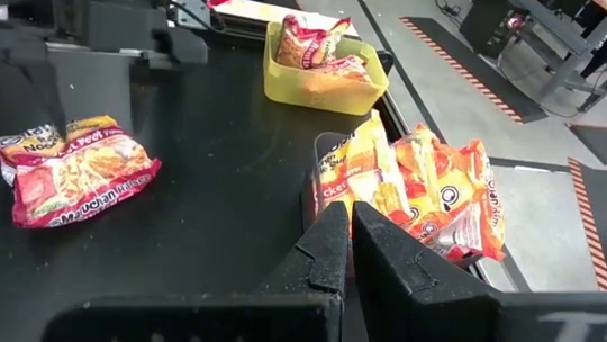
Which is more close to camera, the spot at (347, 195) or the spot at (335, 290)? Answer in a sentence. It's the spot at (335, 290).
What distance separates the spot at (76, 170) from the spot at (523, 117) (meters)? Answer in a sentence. It's about 2.927 m.
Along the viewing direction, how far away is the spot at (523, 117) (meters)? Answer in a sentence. It's 2.594 m away.
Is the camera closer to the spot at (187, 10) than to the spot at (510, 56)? Yes.
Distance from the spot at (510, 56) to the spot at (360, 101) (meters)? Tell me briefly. About 3.331 m, straight-line.
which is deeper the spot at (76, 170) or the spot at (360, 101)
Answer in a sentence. The spot at (360, 101) is the more distant one.
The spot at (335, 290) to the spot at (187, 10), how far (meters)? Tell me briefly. Close to 0.603 m.
